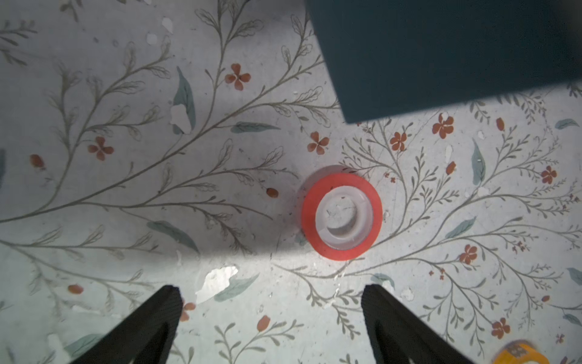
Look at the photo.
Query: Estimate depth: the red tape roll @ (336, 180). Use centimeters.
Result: 13.3 cm
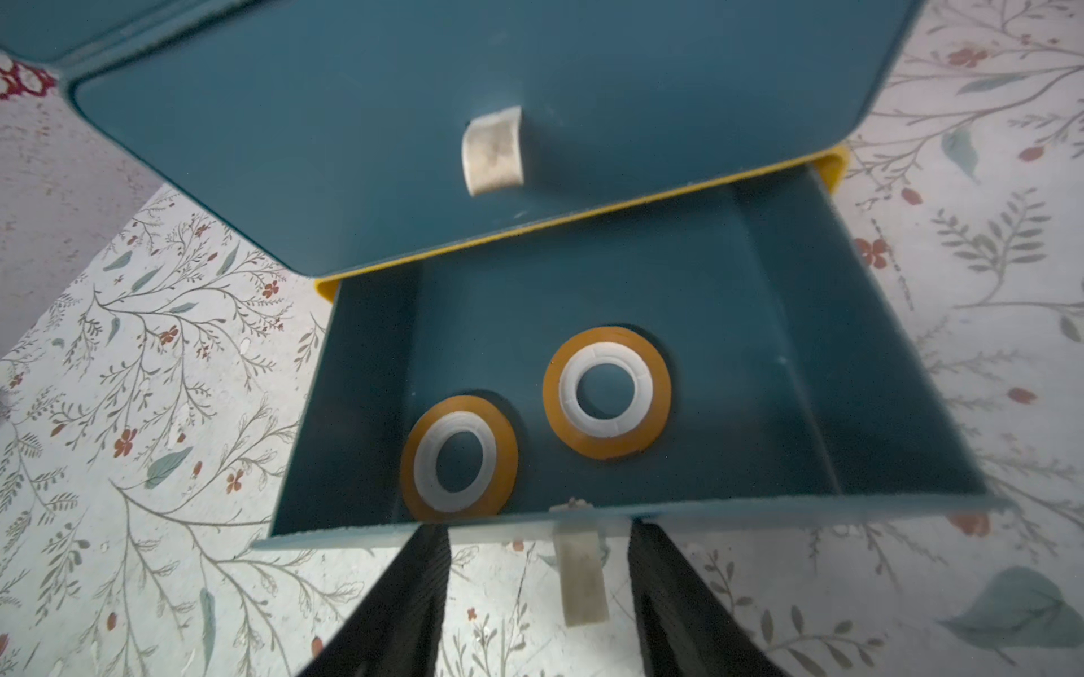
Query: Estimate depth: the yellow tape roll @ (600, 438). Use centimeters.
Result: 16.1 cm
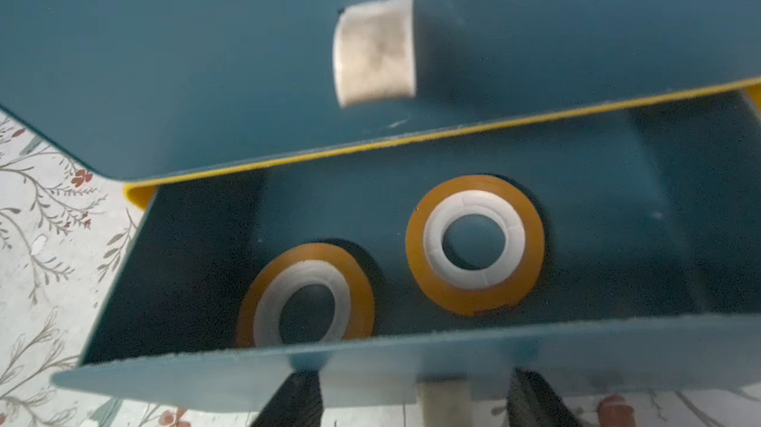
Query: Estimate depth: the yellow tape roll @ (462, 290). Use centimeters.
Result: 15.3 cm
